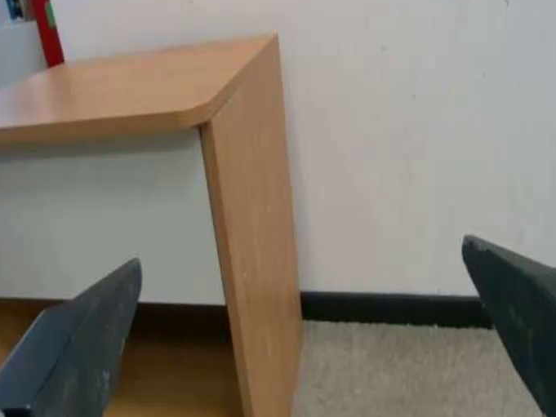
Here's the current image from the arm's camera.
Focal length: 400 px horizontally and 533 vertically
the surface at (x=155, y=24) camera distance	72.9cm
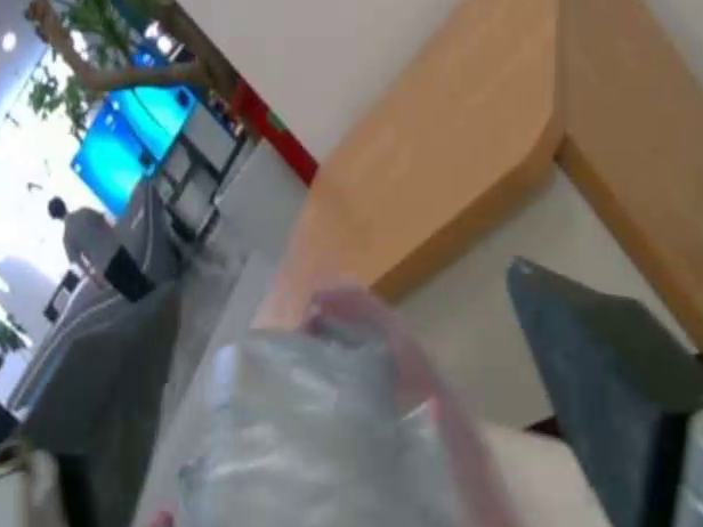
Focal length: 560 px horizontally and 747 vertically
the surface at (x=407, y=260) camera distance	42.4cm
